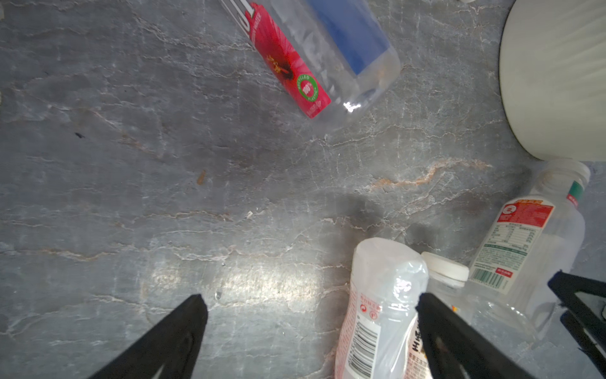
The spot at pixel (97, 91) has a depth from the camera of 140 millimeters.
Measured point to point, the spot at pixel (159, 73) and the spot at pixel (309, 328) are 229 millimeters apart.
The distance from the spot at pixel (99, 19) to the spot at pixel (473, 207) is 378 millimeters.
The depth of the spot at pixel (452, 277) is 191 millimeters.
The scene depth at the spot at pixel (473, 207) is 258 millimeters.
